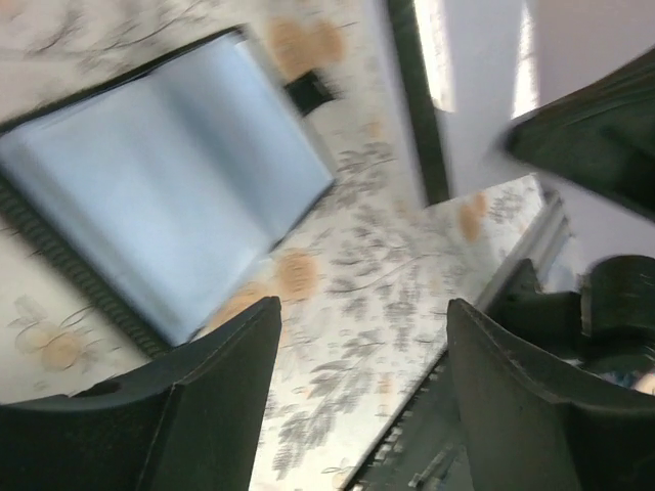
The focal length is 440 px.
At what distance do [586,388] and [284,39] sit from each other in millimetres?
269

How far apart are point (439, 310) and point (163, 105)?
24.2cm

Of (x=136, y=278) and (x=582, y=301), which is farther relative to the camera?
(x=582, y=301)

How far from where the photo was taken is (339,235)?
11.06 inches

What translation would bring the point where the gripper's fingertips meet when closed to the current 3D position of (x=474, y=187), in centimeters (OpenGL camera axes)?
(4.6, 4.3, -2.2)

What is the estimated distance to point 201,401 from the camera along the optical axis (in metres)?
0.084

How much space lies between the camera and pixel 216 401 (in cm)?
9.2

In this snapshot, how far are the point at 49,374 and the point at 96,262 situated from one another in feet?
0.138

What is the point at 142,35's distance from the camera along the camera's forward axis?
0.214m

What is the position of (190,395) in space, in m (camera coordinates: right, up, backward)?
(-0.024, -0.026, -0.079)

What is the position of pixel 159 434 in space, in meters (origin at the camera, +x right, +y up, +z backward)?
(-0.025, -0.028, -0.068)

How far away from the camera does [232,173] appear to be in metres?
0.222

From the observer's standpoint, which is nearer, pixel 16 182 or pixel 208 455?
pixel 208 455

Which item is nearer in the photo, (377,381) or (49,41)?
(49,41)

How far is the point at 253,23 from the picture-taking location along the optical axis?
264 mm

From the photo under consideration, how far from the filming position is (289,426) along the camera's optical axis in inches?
8.93

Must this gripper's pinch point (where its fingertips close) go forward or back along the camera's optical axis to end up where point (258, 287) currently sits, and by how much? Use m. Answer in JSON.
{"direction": "forward", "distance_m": 0.082}

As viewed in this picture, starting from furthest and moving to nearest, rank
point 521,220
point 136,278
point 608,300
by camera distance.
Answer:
1. point 521,220
2. point 608,300
3. point 136,278

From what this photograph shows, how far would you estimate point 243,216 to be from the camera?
22.1 cm

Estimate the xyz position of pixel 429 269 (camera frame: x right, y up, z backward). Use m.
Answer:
(0.082, -0.019, -0.346)

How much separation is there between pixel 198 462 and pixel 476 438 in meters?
0.068

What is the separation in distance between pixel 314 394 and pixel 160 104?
16.5cm

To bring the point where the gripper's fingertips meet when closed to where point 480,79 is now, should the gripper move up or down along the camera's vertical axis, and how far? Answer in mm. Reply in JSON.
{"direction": "up", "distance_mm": 77}

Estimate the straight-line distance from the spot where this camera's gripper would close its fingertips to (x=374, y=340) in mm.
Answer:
143

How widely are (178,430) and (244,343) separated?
3.7 centimetres

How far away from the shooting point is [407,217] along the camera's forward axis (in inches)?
13.30

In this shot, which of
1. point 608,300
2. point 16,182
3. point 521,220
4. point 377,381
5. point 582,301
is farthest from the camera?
point 521,220
